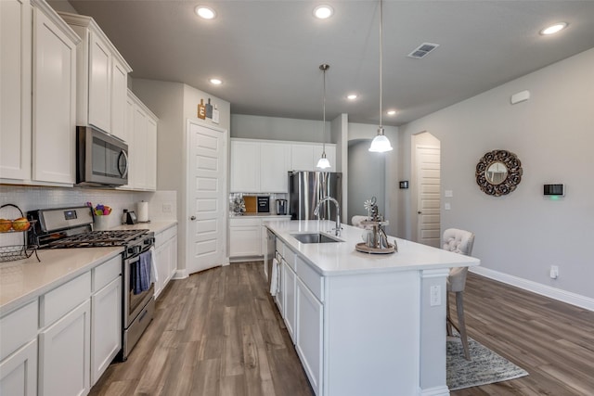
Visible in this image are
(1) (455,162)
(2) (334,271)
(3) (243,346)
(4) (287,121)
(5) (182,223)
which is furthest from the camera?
(4) (287,121)

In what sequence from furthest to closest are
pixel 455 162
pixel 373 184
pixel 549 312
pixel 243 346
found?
pixel 373 184 > pixel 455 162 > pixel 549 312 > pixel 243 346

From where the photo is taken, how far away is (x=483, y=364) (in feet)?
6.44

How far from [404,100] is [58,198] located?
4.87 meters

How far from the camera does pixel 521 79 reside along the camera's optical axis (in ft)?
11.9

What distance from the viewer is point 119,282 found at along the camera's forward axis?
75.3 inches

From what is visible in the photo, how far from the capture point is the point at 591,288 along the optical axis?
9.56 ft

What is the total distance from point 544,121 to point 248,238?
186 inches

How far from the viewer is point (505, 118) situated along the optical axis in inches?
152

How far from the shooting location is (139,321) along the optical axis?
226cm

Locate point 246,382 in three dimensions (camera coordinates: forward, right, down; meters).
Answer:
(1.79, -0.35, 1.27)

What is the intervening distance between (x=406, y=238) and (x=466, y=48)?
4139mm

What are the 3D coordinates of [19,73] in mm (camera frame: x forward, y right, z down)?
(1347, -1437, -645)

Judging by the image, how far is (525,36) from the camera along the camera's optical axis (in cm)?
270

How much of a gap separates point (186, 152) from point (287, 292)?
9.05 ft

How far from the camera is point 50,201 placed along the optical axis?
206 centimetres

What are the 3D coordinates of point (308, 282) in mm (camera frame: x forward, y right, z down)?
(1706, 76, 555)

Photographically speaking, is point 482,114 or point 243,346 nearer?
point 243,346

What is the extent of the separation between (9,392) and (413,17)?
11.7 feet

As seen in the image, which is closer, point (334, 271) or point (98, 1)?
point (334, 271)

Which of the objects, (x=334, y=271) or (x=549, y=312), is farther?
(x=549, y=312)

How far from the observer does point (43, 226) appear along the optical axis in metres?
1.87

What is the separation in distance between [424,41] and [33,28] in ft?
10.6
